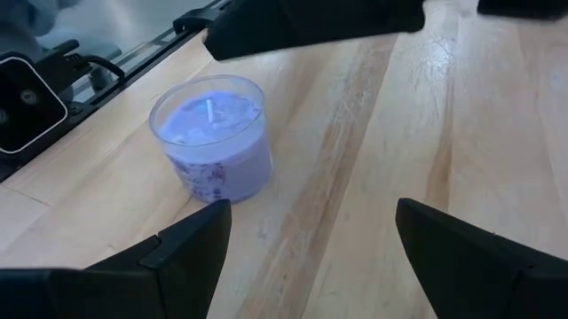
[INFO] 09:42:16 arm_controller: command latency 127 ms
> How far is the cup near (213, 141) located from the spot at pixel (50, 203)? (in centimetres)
10.4 centimetres
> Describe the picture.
A purple candle in a clear glass sits on a light wooden surface, seen past the black fingers of a gripper.
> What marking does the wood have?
The light wood has darker brown streaks of grain running along it.
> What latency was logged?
127 ms
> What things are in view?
A purple candle in a clear glass, a wooden surface, black gripper parts and some dark equipment at the upper left are in view.
